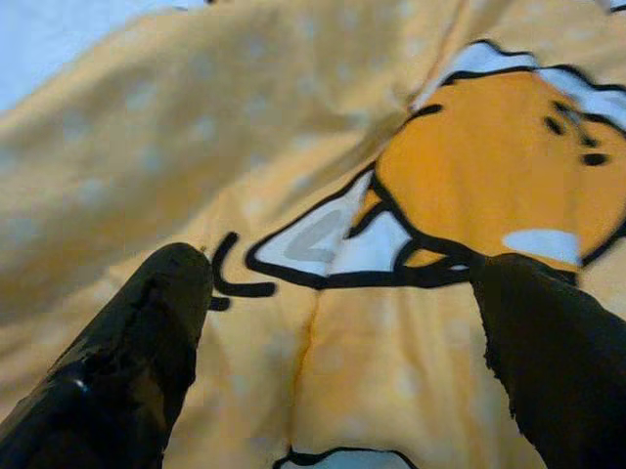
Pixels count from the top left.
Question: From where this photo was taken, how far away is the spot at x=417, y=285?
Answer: 148 millimeters

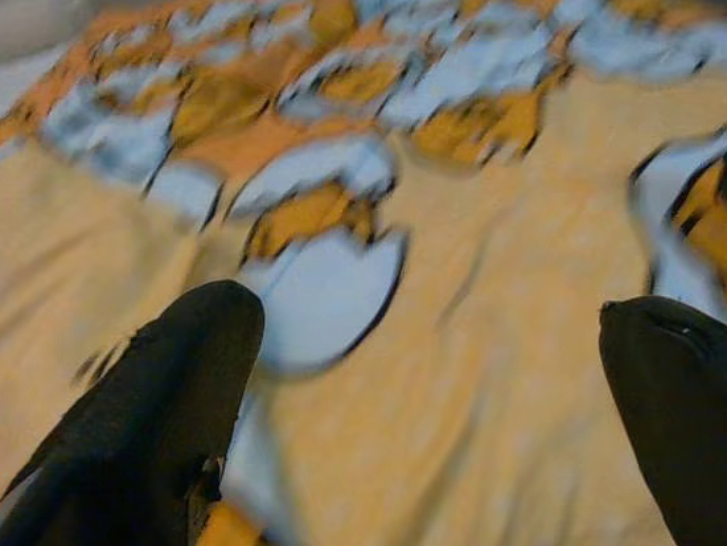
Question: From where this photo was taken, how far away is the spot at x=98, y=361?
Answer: 265 millimeters

